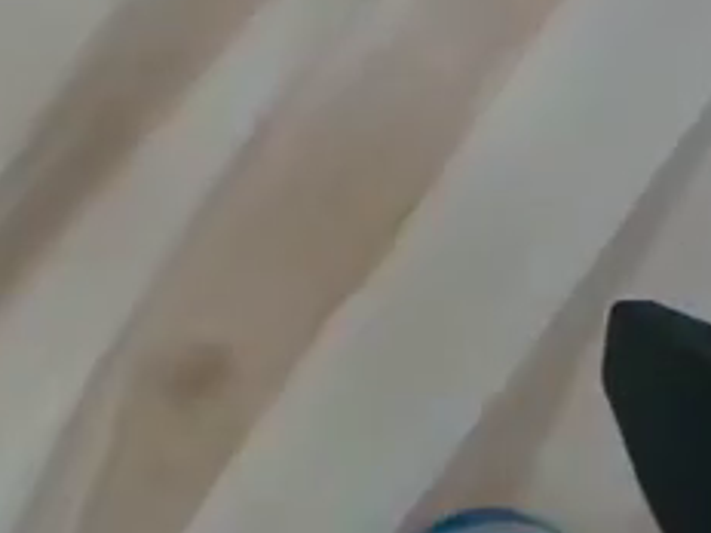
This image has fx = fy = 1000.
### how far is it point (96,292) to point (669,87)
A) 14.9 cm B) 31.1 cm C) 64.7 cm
A

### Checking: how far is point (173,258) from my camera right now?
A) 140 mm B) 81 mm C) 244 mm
C

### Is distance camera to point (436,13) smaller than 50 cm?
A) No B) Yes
B

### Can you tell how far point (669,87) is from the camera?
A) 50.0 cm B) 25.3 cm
B

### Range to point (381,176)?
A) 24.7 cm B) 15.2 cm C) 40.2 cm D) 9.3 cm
A

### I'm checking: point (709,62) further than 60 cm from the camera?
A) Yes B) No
B

